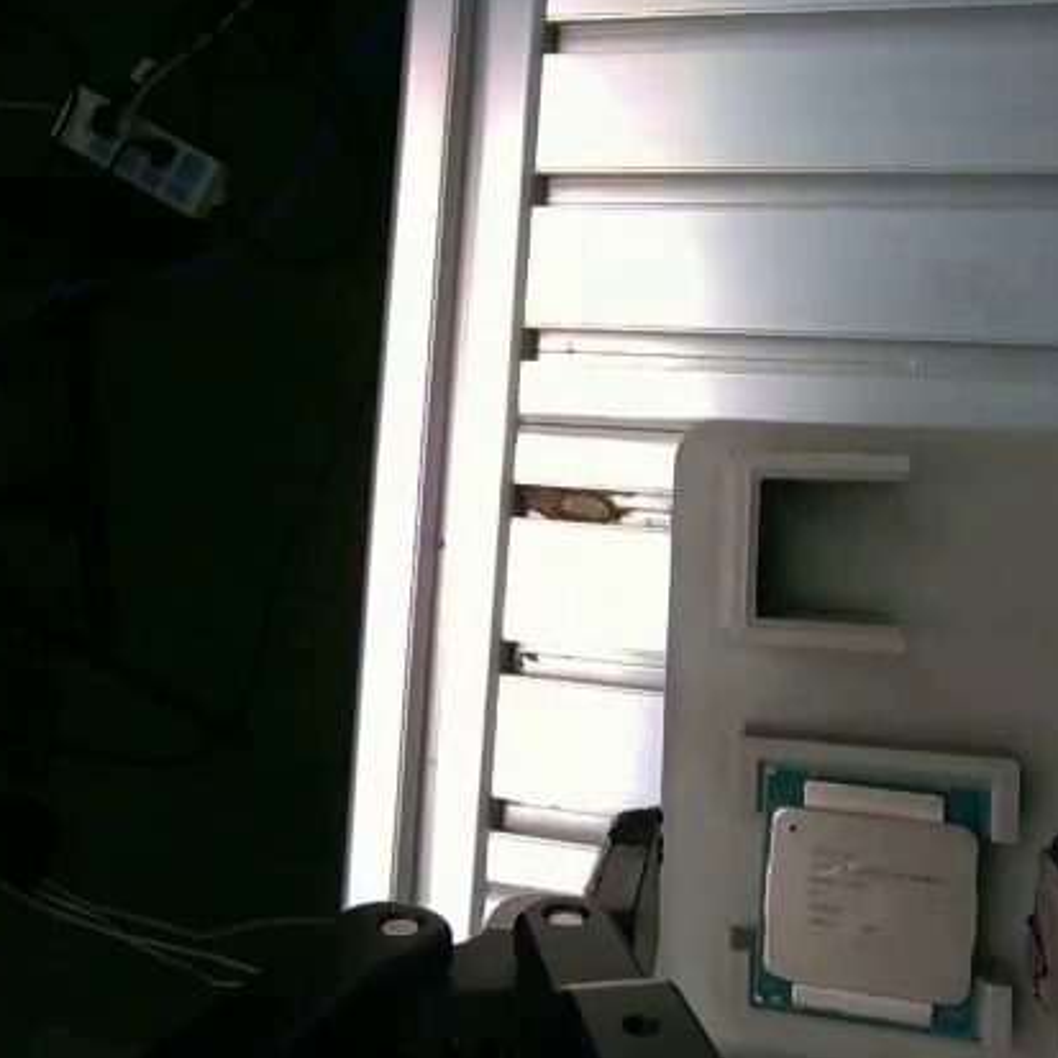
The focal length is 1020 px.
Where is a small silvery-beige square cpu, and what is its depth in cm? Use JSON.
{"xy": [872, 897], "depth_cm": 21.9}
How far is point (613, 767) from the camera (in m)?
0.25
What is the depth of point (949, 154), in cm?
23.2
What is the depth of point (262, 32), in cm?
108.2
